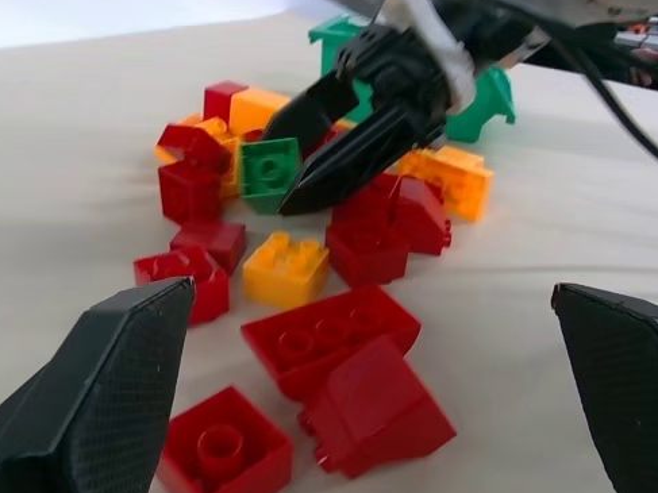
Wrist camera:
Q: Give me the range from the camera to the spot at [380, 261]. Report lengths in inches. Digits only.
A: 9.8
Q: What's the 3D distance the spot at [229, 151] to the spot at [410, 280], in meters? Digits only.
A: 0.127
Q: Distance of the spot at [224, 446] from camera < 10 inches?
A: Yes.
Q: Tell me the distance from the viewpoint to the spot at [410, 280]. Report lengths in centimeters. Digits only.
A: 27.2
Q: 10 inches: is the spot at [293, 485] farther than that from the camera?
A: No.
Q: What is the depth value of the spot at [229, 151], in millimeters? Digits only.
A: 307
